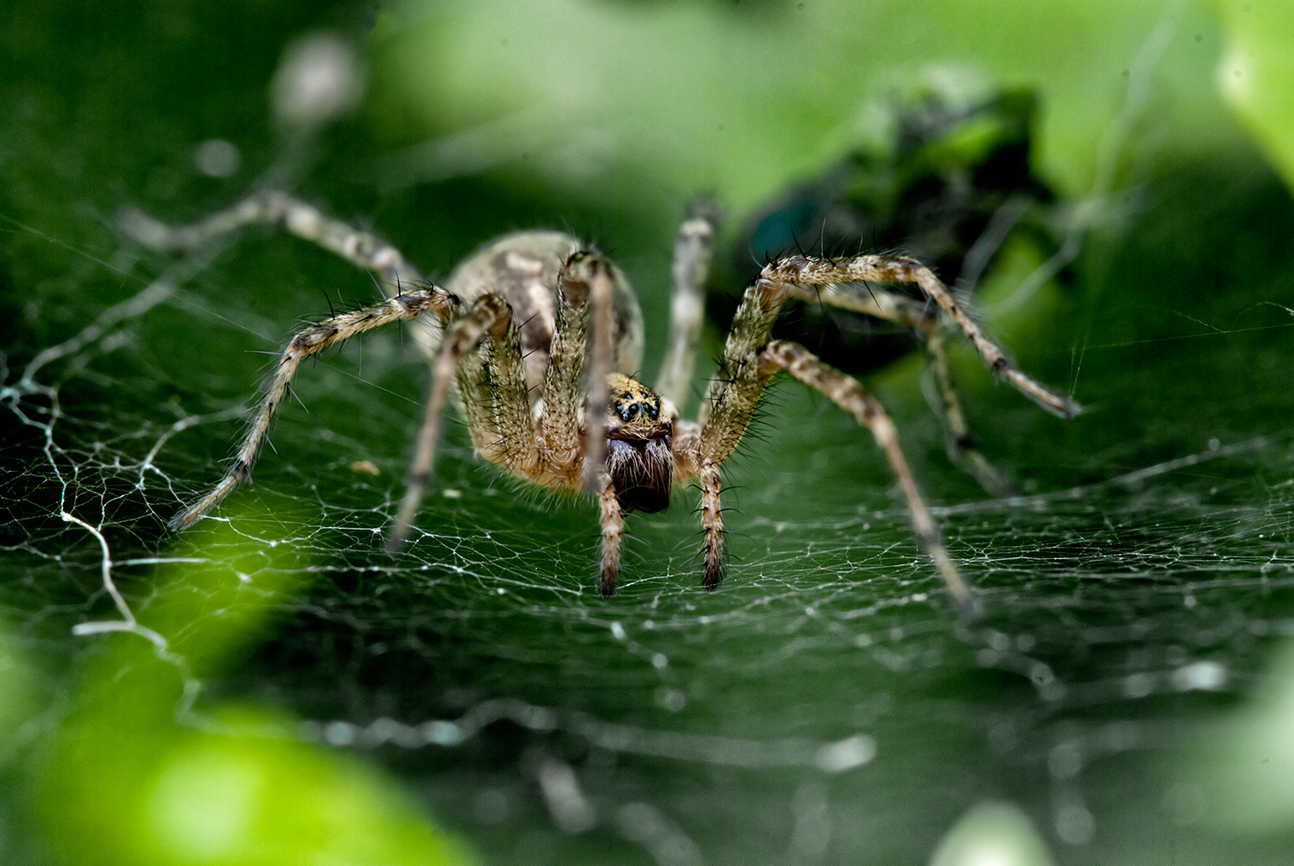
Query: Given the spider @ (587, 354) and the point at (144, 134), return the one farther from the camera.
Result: point at (144, 134)
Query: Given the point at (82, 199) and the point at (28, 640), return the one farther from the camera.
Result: point at (82, 199)
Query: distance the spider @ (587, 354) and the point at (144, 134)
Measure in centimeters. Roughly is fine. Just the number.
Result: 4
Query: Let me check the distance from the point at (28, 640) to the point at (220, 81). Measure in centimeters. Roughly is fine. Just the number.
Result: 4
